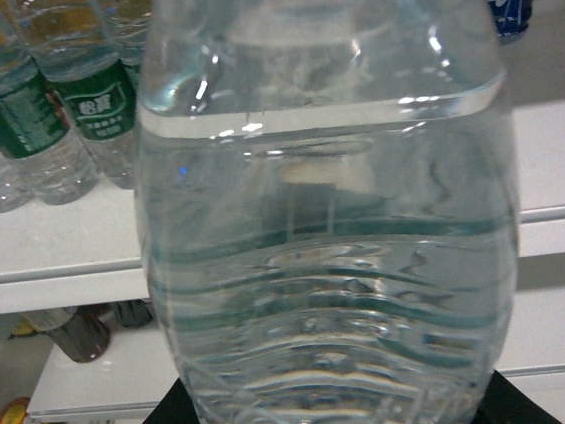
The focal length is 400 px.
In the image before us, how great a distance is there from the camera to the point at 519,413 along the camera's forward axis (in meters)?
0.07

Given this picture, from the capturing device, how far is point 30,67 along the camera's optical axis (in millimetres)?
317

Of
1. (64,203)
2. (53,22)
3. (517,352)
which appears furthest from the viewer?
(517,352)

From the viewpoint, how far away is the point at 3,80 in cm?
30.5

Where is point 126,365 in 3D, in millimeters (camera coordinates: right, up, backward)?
(-232, -229, -584)

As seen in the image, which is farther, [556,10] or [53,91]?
[556,10]

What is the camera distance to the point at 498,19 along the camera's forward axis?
1.498ft

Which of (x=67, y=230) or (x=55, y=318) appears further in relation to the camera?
(x=55, y=318)

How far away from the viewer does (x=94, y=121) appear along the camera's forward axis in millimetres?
328

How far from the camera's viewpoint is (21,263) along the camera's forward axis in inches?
13.19

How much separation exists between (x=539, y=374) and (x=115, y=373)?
1.892 ft

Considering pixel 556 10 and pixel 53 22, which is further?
pixel 556 10

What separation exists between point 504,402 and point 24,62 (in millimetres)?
376

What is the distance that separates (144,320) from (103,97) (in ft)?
1.33

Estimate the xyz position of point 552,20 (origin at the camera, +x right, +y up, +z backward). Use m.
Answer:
(0.335, 0.239, -0.496)

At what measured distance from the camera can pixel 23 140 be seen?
33.0cm

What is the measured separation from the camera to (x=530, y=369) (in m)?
0.50

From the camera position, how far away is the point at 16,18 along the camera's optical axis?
0.946ft

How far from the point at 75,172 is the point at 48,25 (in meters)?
0.14

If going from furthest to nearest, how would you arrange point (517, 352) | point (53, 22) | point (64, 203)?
point (517, 352)
point (64, 203)
point (53, 22)

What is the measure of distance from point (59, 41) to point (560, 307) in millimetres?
658

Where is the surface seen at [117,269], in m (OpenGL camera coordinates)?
(-0.135, -0.047, -0.323)

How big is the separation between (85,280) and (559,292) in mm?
608
